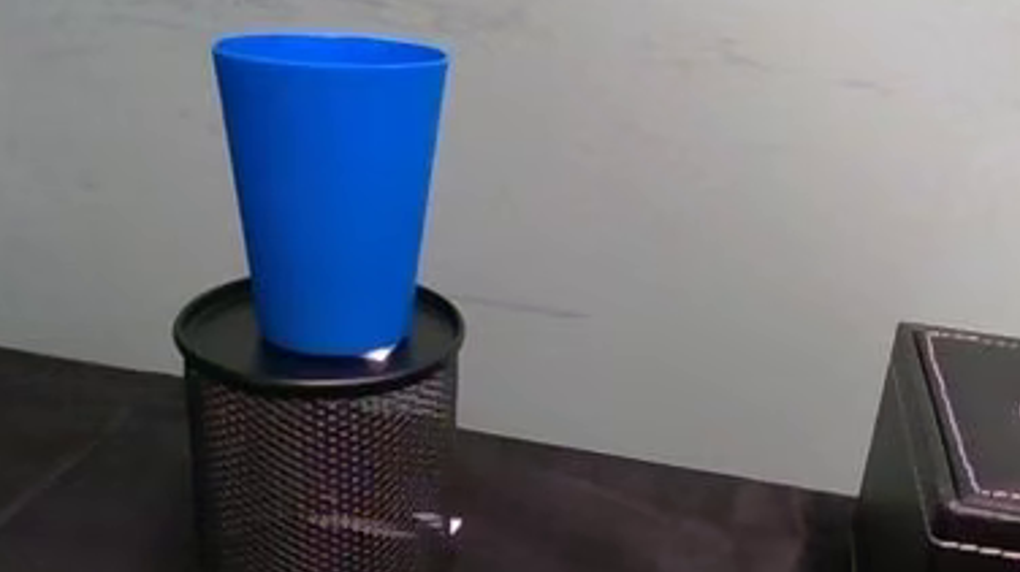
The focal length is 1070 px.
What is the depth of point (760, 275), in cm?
68.8
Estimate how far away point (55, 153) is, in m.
0.772
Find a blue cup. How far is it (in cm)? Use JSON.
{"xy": [332, 115], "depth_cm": 26.4}
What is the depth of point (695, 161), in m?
0.667
